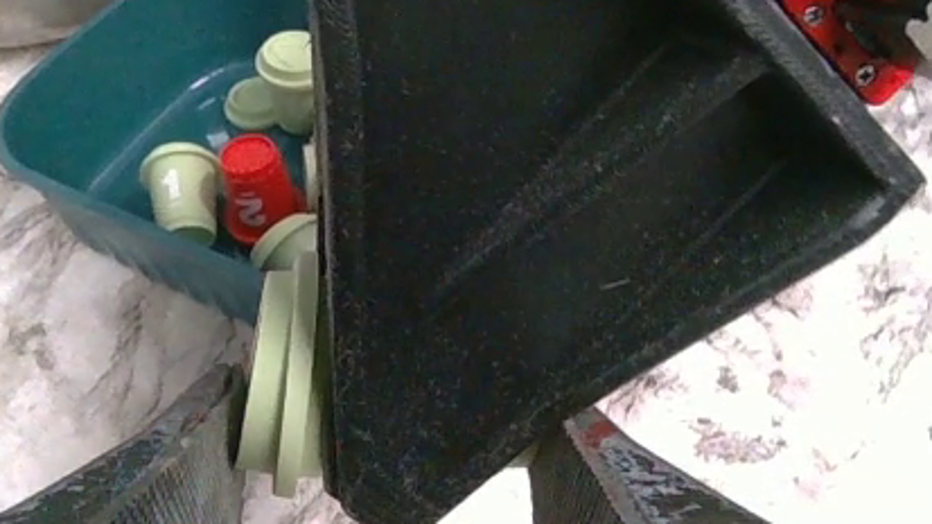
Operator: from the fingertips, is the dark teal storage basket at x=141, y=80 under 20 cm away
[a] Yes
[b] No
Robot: b
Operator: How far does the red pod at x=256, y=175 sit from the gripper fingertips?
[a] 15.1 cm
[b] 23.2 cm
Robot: b
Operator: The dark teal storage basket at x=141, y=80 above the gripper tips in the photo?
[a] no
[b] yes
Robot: b
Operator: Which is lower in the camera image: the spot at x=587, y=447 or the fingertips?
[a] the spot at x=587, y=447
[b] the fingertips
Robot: a
